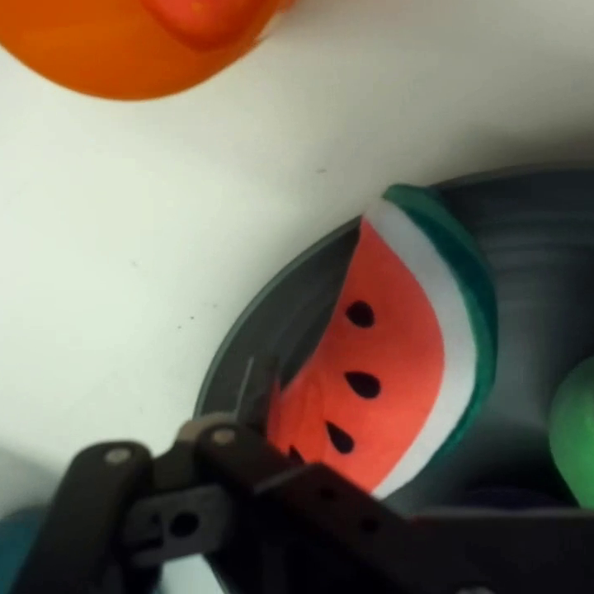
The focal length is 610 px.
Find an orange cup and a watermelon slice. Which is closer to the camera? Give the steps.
Orange cup: pixel (131, 50), depth ≈ 14.3 cm
Watermelon slice: pixel (373, 409), depth ≈ 16.6 cm
Comparison: 14.3 < 16.6
Closer: orange cup
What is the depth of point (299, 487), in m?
0.093
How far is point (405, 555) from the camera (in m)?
0.078
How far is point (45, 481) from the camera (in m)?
0.281
